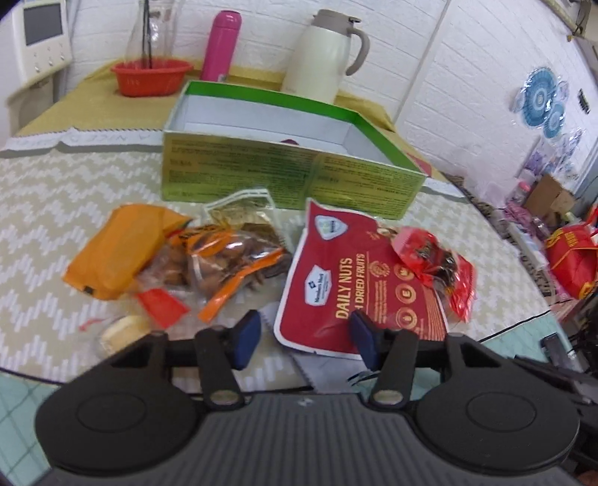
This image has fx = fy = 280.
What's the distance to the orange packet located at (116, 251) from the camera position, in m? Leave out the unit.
0.155
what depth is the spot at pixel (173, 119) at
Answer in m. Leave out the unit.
0.230
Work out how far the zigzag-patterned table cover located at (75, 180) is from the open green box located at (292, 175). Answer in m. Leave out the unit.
0.237
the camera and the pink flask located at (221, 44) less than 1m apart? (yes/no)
yes
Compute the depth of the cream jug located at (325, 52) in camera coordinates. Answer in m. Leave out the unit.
0.504
